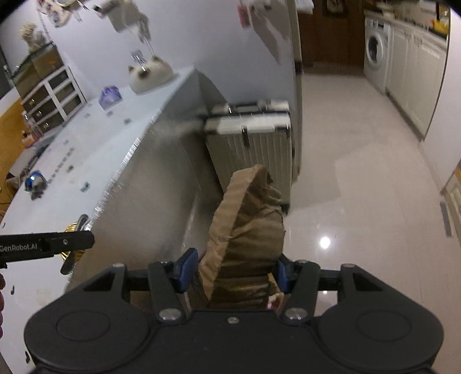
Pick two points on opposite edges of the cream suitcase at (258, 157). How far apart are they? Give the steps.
Actual size ≈ 34.0 cm
Edges: (211, 159), (292, 156)
Apparent size = √((292 − 211)² + (159 − 156)²) = 81 px
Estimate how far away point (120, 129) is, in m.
0.540
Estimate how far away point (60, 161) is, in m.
0.552
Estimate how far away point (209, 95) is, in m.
0.881
